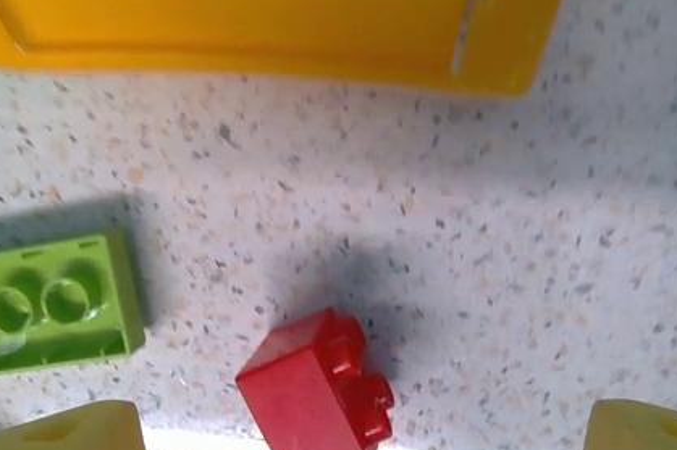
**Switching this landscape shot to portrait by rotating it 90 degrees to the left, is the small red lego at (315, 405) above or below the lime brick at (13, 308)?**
above

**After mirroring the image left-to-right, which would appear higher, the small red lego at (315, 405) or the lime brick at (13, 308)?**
the lime brick

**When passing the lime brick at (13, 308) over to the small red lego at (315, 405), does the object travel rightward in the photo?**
yes

